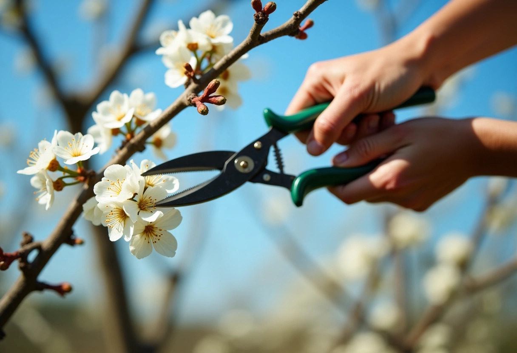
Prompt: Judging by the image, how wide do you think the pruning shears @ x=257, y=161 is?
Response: 7.1 centimetres

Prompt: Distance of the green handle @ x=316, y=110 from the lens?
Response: 40.2 centimetres

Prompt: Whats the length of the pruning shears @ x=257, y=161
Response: 21.5 centimetres

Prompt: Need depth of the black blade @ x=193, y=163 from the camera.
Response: 34.3 centimetres

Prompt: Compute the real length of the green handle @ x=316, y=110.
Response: 12.9 centimetres

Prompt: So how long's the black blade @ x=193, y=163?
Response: 6.3 centimetres

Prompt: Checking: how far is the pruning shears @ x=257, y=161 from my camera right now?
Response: 37.7 centimetres

